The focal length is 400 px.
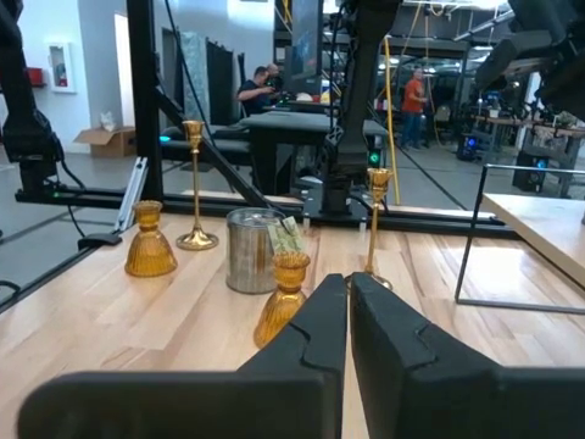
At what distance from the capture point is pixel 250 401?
0.115 feet

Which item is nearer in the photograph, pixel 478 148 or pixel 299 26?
pixel 299 26

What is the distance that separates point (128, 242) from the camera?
649 mm

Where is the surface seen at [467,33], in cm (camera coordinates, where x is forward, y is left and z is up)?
(478.9, -217.6, 230.9)

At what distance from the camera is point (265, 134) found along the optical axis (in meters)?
1.220

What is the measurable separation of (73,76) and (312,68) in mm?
4799

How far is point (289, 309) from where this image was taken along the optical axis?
15.49 inches

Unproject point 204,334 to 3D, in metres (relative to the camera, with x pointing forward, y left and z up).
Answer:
(0.417, 0.092, -0.120)

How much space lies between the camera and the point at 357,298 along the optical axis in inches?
3.57

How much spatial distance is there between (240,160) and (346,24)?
694 mm

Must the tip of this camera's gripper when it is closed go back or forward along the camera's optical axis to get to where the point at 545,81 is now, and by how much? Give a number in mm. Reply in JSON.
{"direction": "forward", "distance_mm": 226}

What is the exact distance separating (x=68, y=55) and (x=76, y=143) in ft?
3.469

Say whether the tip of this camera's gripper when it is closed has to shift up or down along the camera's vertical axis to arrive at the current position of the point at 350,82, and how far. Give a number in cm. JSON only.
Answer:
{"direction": "up", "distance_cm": 24.8}

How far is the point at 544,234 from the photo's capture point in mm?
317

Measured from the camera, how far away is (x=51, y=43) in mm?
4877

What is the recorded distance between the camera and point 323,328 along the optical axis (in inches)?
2.80

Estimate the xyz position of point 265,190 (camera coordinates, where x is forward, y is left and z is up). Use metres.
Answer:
(1.288, 0.087, 0.092)

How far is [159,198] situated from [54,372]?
0.475 m

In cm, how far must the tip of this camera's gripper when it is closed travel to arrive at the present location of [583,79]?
33.5

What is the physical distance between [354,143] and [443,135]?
5241 mm

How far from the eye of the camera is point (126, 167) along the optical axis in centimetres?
451.7

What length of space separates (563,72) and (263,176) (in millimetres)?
1007

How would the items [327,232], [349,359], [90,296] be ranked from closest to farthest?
[349,359] → [90,296] → [327,232]

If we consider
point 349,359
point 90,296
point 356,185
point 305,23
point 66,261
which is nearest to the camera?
point 349,359

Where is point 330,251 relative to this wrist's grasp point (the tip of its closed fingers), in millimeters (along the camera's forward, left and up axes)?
(534, -47, -34)

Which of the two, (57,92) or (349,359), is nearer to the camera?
(349,359)

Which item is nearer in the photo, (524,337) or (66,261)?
(524,337)
